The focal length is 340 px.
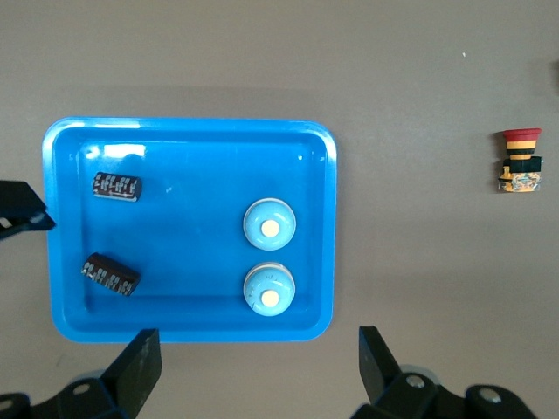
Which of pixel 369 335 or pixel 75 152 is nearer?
pixel 369 335

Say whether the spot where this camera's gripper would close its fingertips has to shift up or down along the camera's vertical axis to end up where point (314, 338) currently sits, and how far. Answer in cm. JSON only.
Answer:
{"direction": "down", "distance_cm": 9.5}

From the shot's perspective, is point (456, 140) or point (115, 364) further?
point (456, 140)

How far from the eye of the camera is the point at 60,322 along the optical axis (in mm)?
390

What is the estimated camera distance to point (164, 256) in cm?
42.0

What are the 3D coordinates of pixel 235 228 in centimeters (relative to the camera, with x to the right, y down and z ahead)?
(-5.7, 2.2, 42.2)

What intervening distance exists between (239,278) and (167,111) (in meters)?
0.224

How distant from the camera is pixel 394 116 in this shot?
0.419 m

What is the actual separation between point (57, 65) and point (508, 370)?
0.701 m

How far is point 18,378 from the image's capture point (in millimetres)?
429

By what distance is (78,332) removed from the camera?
0.394 m

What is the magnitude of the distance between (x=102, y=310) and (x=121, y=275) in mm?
69

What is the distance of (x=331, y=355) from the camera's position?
17.60 inches

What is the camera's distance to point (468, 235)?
44.0 centimetres

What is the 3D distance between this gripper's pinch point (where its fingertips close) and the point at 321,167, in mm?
266

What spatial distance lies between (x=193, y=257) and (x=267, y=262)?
3.66 inches

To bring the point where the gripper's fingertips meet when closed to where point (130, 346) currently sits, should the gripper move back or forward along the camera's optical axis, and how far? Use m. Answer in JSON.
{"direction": "back", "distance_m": 0.034}

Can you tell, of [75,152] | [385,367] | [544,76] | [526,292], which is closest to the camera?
[385,367]

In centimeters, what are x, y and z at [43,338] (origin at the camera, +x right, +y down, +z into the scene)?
(-30.2, 16.2, 42.4)

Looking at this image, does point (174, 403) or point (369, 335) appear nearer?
point (369, 335)

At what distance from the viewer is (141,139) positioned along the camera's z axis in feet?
1.314

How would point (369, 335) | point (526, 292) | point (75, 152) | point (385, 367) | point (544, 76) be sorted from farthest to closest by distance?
1. point (526, 292)
2. point (544, 76)
3. point (75, 152)
4. point (369, 335)
5. point (385, 367)

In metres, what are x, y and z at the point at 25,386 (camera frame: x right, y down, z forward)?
(-0.328, 0.225, 0.430)

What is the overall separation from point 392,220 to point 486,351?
229mm

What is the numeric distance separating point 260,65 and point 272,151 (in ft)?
0.341

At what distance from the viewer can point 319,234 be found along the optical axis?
0.408 metres

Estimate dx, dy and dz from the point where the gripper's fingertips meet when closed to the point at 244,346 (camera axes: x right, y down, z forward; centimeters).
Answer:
(-3.8, 11.7, 27.6)
